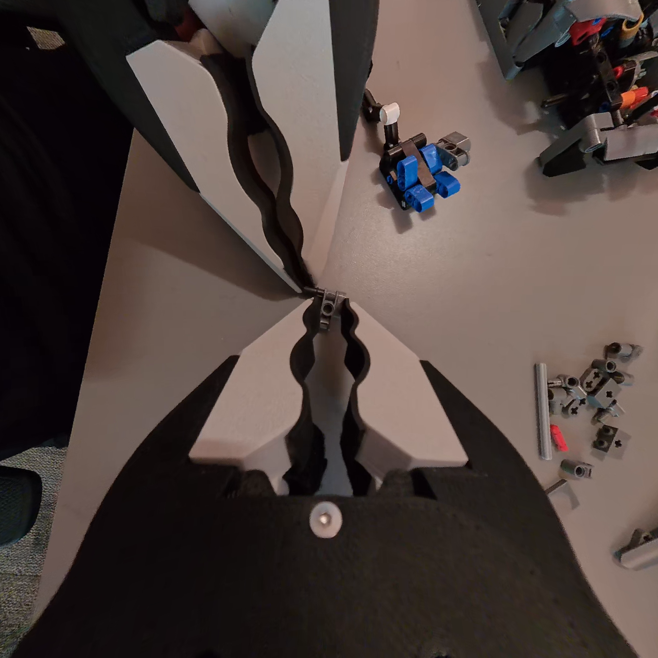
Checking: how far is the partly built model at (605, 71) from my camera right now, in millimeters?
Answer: Approx. 149 mm
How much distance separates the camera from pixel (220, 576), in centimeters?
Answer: Approx. 4.3 cm
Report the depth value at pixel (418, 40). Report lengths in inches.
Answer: Approx. 6.6 in
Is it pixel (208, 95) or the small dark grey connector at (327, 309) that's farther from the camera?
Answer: The small dark grey connector at (327, 309)
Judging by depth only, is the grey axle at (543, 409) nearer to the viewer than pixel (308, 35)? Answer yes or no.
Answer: No
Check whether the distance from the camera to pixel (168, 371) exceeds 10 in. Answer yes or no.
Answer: No
